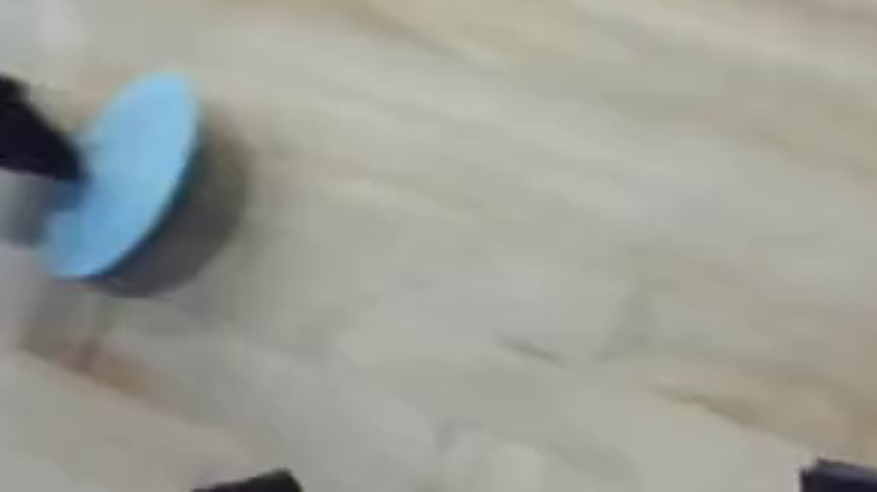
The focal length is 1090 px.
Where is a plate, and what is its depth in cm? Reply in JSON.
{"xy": [129, 171], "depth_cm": 53.9}
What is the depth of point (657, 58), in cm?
54.1
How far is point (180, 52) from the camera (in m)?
0.58
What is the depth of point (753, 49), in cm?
53.5
